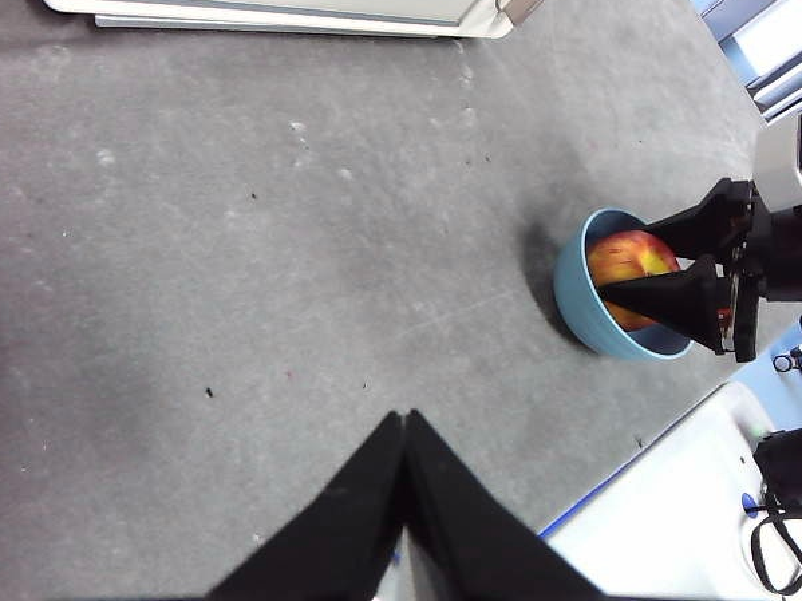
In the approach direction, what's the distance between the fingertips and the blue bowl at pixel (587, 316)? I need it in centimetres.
28.9
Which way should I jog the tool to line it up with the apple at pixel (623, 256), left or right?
right
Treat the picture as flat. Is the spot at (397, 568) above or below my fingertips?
below
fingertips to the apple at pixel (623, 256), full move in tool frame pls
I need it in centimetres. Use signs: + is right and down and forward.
(+15.4, +6.5, +30.8)
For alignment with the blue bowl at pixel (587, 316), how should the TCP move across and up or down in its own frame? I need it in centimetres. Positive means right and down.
(+12.8, +10.4)
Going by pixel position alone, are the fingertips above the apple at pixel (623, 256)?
no
